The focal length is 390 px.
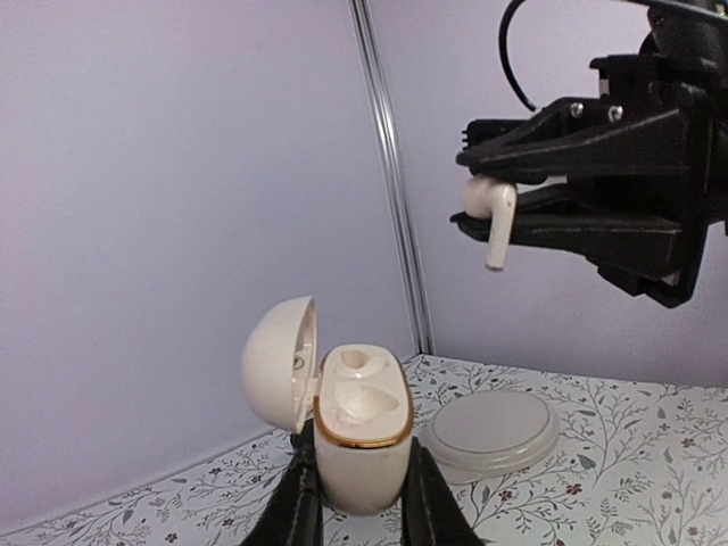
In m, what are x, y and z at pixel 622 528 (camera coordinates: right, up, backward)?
(0.244, -0.242, -0.247)

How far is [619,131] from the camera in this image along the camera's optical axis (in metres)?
0.10

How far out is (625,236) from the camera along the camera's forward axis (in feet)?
0.35

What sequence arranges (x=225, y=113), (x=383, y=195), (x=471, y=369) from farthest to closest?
(x=383, y=195), (x=471, y=369), (x=225, y=113)

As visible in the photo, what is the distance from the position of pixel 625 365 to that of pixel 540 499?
34.3 cm

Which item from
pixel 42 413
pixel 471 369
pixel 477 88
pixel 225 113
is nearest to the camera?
pixel 42 413

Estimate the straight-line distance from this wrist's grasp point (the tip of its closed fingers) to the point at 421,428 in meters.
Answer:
0.48

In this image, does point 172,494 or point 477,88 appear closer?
point 172,494

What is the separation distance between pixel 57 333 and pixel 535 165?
1.897ft

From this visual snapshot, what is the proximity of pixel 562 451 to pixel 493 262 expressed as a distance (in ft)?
1.36

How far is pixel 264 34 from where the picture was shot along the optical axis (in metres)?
0.63

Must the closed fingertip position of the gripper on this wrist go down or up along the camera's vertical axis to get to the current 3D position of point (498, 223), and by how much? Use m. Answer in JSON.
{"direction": "up", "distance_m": 0.065}

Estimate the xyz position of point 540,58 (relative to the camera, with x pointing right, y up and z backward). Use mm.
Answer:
(300, 348, -534)

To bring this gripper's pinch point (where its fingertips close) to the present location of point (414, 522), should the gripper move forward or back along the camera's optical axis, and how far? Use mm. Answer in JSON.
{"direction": "back", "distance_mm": 31}

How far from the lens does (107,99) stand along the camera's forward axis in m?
0.46

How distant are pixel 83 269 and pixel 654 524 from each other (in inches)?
28.88

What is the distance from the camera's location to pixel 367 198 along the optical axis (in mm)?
793

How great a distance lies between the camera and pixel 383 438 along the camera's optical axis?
0.07 meters

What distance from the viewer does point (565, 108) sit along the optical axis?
0.13m

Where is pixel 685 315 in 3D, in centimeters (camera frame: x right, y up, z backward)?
(49.8, -7.3, -44.9)

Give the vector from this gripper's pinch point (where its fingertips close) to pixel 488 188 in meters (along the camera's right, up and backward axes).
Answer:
(0.038, 0.076, -0.017)

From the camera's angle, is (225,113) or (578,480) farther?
(225,113)

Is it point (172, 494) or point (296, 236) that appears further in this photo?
point (296, 236)

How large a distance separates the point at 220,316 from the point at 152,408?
7.15 inches

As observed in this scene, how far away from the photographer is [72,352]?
43.1cm

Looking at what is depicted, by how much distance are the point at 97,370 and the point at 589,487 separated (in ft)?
2.10

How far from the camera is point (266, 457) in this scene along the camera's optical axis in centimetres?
51.7
